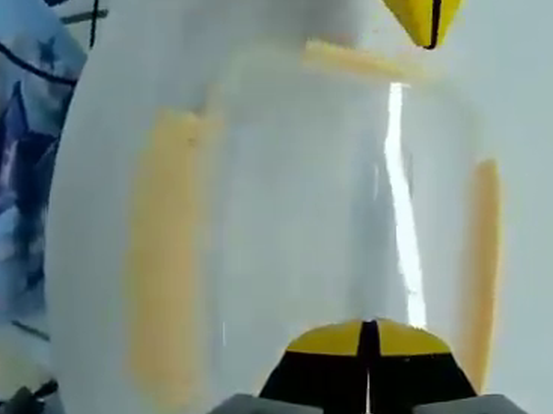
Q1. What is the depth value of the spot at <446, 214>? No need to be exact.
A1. 20 cm

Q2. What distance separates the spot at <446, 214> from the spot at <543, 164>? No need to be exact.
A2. 12 cm

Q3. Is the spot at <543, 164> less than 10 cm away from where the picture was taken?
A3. no

